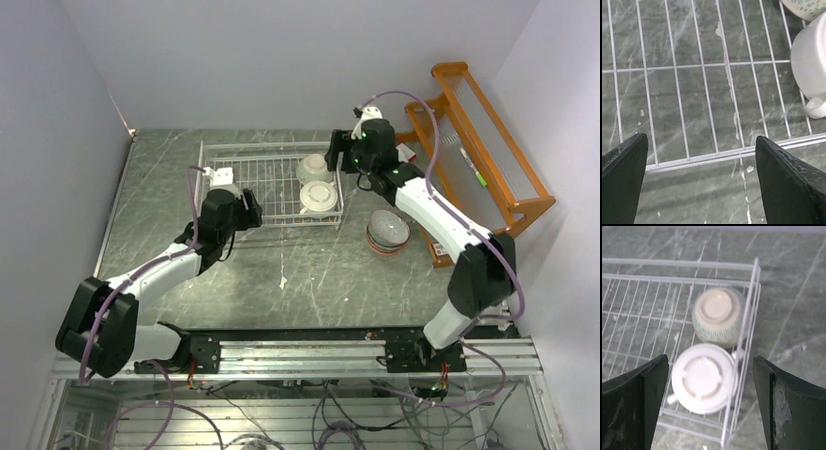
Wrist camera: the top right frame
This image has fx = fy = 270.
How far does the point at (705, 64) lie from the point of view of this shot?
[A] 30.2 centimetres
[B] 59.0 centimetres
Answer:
A
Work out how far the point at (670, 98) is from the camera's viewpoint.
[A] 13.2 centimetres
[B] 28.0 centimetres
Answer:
B
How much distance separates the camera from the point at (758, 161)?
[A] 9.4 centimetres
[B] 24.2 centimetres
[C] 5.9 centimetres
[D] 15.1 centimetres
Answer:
D
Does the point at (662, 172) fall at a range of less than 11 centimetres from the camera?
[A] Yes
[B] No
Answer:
B
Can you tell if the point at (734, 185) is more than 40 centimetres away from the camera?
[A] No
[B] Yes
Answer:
A
